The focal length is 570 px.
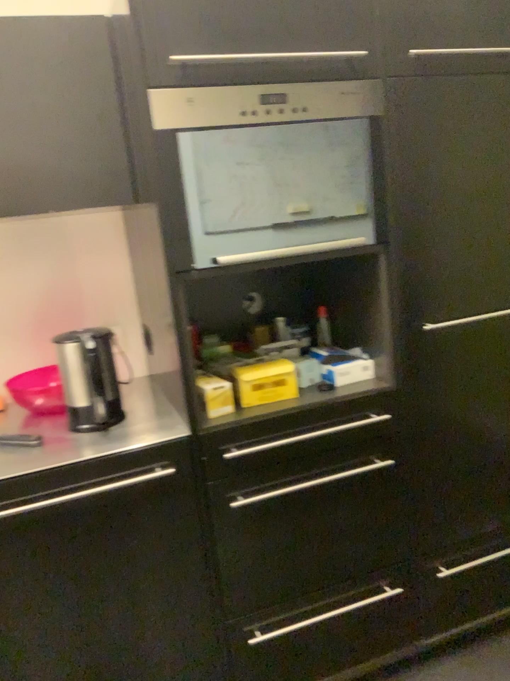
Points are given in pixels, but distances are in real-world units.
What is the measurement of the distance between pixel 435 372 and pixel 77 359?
3.13 feet

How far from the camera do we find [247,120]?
1264 millimetres

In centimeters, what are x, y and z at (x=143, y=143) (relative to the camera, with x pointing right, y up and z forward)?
(-28, 47, 143)

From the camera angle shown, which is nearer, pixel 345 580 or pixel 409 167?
pixel 409 167

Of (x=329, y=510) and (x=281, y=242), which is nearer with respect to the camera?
(x=281, y=242)

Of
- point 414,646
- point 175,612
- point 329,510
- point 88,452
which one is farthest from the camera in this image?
point 414,646

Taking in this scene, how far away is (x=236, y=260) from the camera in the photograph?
130 cm

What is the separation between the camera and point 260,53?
4.06 ft

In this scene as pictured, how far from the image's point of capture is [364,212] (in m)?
1.38

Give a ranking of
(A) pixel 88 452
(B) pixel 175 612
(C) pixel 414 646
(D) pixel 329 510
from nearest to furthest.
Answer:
(A) pixel 88 452
(B) pixel 175 612
(D) pixel 329 510
(C) pixel 414 646

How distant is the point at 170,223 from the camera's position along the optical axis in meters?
1.28

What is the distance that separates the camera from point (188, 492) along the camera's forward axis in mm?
1361

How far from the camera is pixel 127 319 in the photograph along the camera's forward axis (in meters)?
1.84

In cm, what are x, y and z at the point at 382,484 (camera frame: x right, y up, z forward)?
(35, -41, 155)

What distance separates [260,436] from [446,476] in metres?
0.60

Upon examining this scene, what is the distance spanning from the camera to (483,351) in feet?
4.96

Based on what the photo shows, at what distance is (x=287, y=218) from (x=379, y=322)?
1.37ft

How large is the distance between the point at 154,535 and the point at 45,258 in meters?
0.89

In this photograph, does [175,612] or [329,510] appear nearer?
[175,612]

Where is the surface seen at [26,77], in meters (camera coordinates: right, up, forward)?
(-0.53, 0.60, 1.33)

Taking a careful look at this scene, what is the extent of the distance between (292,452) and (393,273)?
0.53 metres

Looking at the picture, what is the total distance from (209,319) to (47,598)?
0.93 m

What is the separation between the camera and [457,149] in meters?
1.44
